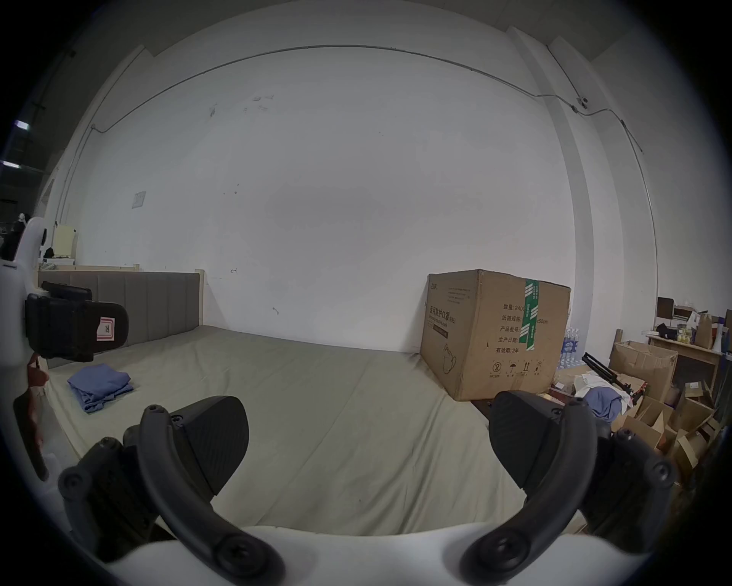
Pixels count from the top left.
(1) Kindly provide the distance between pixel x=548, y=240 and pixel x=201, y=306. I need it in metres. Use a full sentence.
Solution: The 3D distance between pixel x=548, y=240 and pixel x=201, y=306 comes to 2.694 metres.
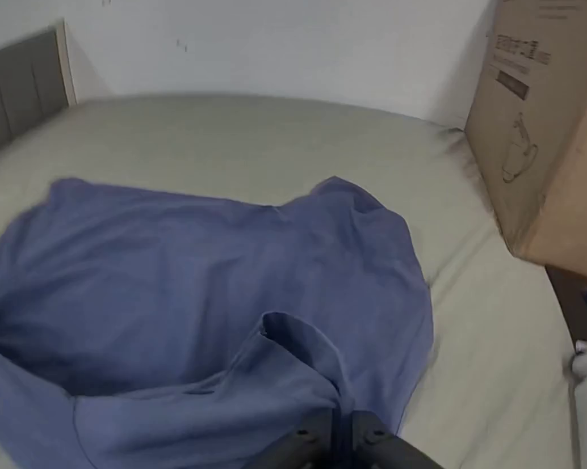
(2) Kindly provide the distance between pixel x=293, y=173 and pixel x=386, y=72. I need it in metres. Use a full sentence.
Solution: The 3D distance between pixel x=293, y=173 and pixel x=386, y=72 comes to 0.535 metres.
